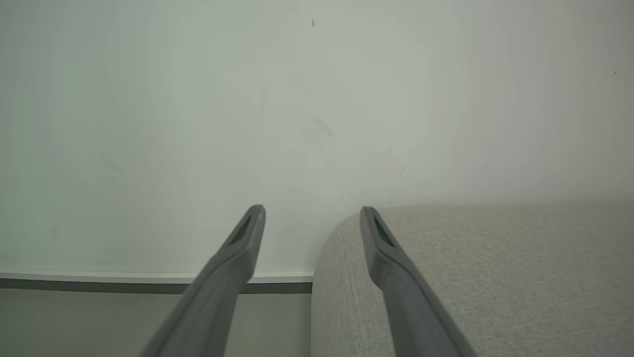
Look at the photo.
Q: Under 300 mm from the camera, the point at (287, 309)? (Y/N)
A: N
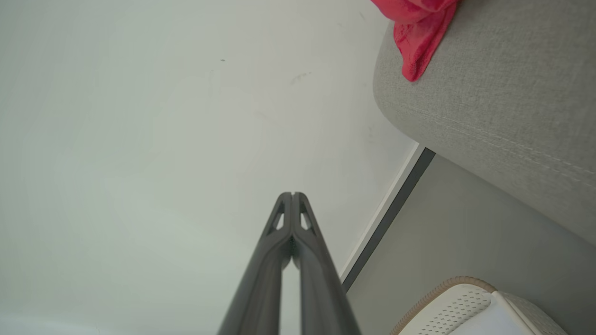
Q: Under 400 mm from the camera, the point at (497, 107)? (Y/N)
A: Y
